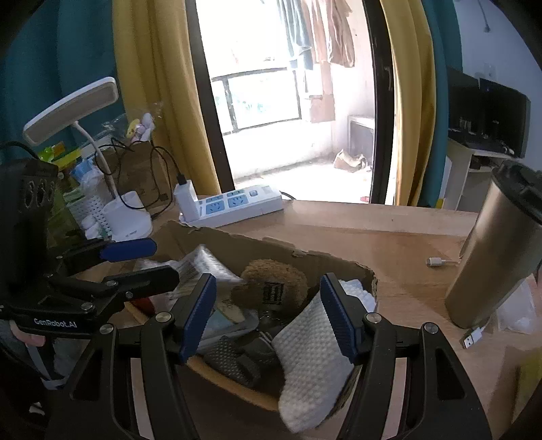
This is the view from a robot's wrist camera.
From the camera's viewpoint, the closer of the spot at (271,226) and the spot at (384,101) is the spot at (271,226).
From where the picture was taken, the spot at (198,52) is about 47.4cm away.
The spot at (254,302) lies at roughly 18.5cm from the camera.
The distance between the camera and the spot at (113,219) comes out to 34.5cm.
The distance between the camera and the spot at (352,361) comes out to 6.4cm.
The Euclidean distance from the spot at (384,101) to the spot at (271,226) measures 93.6cm.
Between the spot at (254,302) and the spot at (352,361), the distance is 13.1cm.
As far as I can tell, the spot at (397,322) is 17.0cm from the camera.
